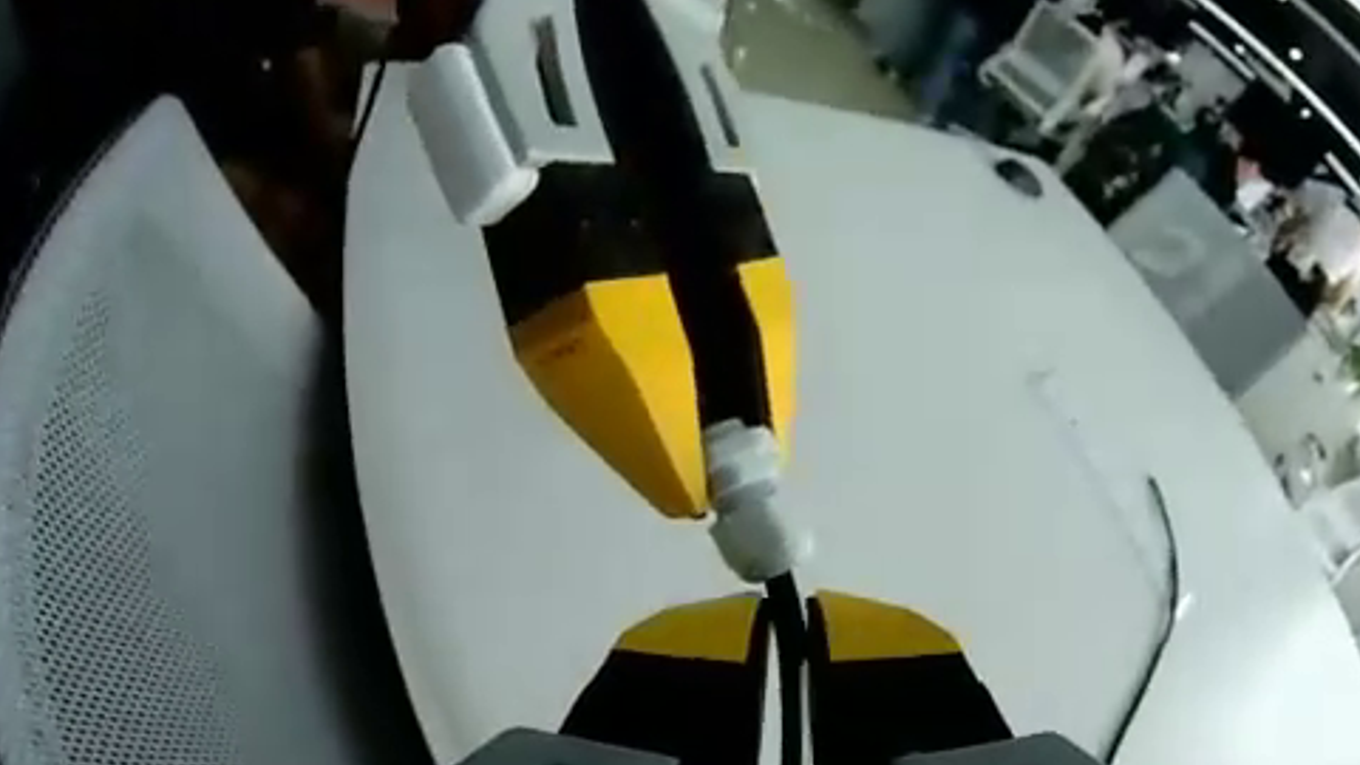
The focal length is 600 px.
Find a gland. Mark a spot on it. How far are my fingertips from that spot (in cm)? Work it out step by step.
Where the fingertips would meet: at (786, 579), depth ≈ 12.5 cm
Gland: at (755, 491), depth ≈ 11.2 cm
Ahead = object depth − fingertip depth = 11.2 − 12.5 = -1.3 cm
Right of the fingertips ≈ -0.7 cm
Down from the fingertips ≈ -2.6 cm
Total distance = √(ahead² + right² + down²) = √((-1.3)² + (-0.7)² + (-2.6)²) = 3.0 cm
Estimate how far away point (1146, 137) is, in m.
2.161
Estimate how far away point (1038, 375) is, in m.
0.580
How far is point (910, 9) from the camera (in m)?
3.299
